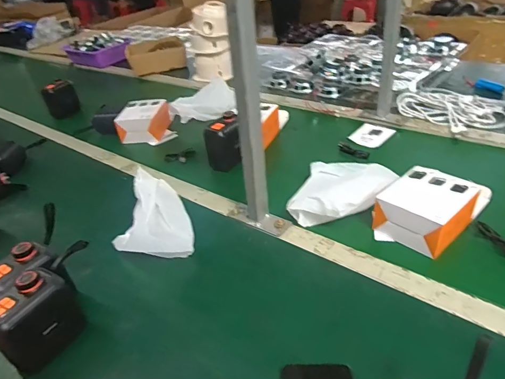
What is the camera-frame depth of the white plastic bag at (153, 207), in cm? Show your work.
Edges: (141, 168), (141, 253)
True size across the view ≈ 13.7 cm
Apparent size = 253 - 168 = 85 px
Focal length ≈ 380 px
Depth = focal length × true size / apparent size = 380 × 13.7 / 85 = 61.2 cm
